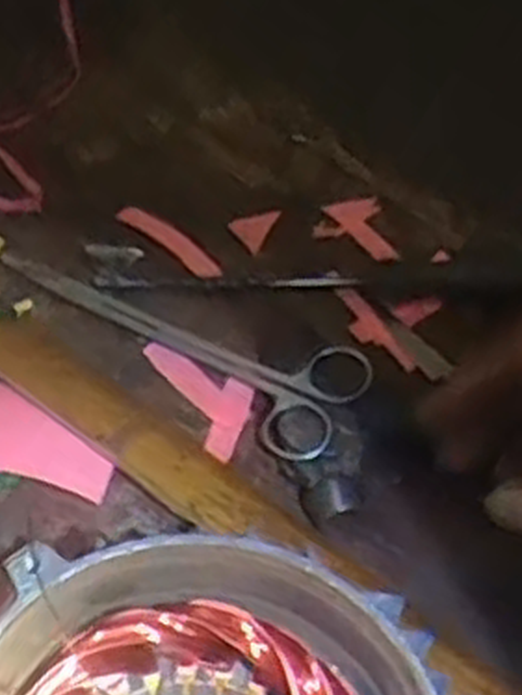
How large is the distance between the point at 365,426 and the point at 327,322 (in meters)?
0.08

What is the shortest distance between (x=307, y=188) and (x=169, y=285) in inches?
4.41

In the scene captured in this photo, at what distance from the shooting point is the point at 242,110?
0.65m

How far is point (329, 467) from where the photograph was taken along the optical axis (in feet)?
1.59

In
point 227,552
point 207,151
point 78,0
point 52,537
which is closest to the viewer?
point 227,552

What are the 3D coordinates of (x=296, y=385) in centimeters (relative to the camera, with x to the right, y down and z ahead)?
(1.6, 1.8, 50.2)

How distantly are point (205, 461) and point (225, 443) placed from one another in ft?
0.06

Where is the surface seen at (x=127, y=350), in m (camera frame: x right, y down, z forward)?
(-0.067, 0.002, 0.547)

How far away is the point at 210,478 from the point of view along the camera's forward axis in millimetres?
493

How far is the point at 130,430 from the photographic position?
1.635 feet

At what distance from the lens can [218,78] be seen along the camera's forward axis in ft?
2.17

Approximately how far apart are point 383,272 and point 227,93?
0.15 m

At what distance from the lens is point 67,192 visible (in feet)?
1.97

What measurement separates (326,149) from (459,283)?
0.399 ft

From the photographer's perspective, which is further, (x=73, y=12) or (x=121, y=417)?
(x=73, y=12)

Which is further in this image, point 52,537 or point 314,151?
point 314,151

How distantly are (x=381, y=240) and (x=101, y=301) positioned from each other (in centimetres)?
15.6

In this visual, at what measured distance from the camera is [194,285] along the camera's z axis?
22.50 inches

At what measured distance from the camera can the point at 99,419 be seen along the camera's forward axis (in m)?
0.50

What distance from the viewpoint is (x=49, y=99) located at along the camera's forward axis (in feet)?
2.15

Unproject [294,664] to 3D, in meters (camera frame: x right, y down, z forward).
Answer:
(0.010, 0.094, 0.315)

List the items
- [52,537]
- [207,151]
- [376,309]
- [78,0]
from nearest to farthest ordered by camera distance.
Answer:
[52,537], [376,309], [207,151], [78,0]

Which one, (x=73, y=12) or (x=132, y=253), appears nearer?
(x=132, y=253)
